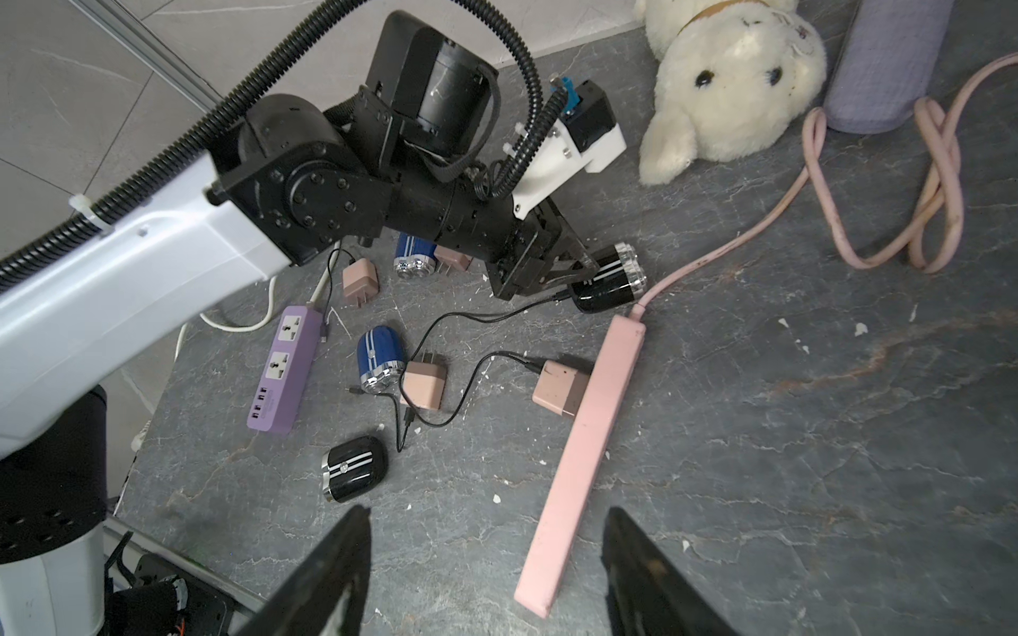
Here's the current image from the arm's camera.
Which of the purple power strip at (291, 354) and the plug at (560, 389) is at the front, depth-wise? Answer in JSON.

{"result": "plug"}

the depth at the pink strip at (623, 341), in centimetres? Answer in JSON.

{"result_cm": 30.3}

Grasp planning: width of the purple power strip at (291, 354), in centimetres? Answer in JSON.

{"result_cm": 5.7}

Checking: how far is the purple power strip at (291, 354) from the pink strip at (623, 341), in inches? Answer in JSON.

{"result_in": 16.1}

